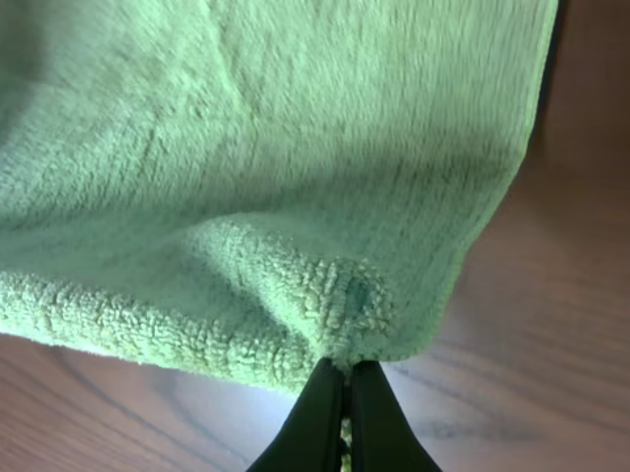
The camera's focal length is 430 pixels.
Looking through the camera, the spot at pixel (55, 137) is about 25 cm away.
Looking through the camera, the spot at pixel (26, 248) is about 22 cm away.
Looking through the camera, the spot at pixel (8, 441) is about 30 cm away.
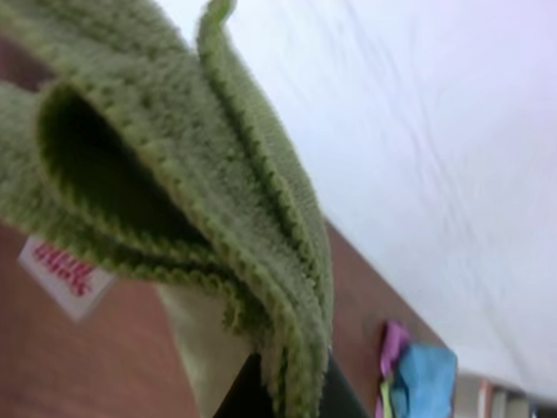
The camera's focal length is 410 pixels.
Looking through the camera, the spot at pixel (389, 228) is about 59 cm away.
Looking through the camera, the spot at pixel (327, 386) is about 6 cm away.
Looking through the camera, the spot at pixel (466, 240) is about 58 cm away.
